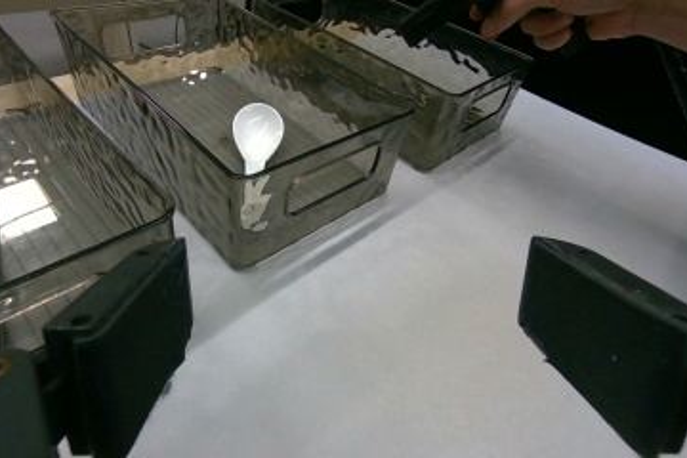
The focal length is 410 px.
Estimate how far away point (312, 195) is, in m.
0.318
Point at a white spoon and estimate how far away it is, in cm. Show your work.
Position in the image: (258, 126)
Endpoints: (237, 143), (283, 128)
Size in pixels = √((283 - 237)² + (143 - 128)²) = 48 px
Real size ≈ 4.1 cm
Distance from the camera = focal length × real size / size in pixels = 410 × 4.1 / 48 = 35.0 cm
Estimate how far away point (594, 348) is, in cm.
7.5
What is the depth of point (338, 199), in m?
0.290
